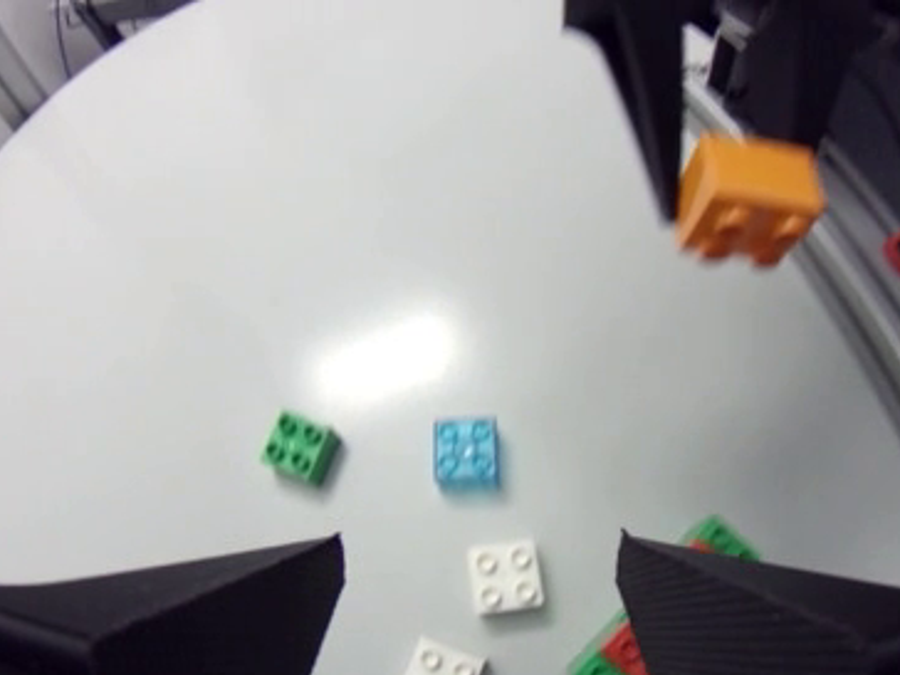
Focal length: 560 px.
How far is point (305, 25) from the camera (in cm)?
48.1
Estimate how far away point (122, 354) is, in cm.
33.7
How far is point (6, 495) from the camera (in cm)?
30.4
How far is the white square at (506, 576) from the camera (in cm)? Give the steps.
Real size ≈ 3.3 cm
Opposite edges: (470, 582), (540, 572)
Apparent size = √((540 − 470)² + (582 − 572)²) = 71 px
Distance from the camera = focal length × real size / apparent size = 560 × 3.3 / 71 = 26.0 cm
